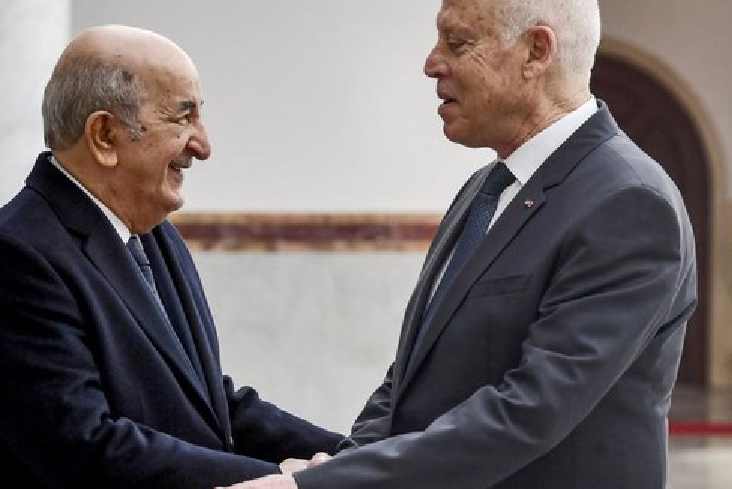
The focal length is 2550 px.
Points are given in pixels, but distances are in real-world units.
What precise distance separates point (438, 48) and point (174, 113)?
0.50 m

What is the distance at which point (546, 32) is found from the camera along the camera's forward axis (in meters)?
4.39

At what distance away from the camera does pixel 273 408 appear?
516 cm

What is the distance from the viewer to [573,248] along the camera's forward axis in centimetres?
417

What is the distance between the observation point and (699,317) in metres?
22.0

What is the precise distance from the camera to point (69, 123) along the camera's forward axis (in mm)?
4373

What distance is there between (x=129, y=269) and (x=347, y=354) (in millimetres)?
7857

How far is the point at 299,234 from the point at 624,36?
33.9 ft

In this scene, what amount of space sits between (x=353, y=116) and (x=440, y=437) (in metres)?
7.92

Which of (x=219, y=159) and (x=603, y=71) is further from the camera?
(x=603, y=71)

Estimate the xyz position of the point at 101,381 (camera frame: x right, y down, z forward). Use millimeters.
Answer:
(-444, 230, 4264)

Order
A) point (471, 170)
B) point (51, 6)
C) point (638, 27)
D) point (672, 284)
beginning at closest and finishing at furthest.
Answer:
point (672, 284) < point (51, 6) < point (471, 170) < point (638, 27)

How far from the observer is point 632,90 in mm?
22172

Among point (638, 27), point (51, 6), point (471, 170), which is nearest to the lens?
point (51, 6)

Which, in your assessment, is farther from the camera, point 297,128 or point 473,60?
point 297,128

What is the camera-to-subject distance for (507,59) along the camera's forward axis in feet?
14.6

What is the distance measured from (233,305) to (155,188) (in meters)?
7.80

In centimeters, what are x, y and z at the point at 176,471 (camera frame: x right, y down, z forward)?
(-32, 38, 422)

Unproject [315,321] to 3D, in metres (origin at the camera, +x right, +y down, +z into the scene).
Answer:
(-0.24, 0.37, 12.22)

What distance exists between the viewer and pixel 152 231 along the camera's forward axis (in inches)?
189

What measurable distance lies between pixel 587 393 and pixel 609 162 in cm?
42

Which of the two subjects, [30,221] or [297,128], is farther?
[297,128]

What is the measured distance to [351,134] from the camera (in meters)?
12.0
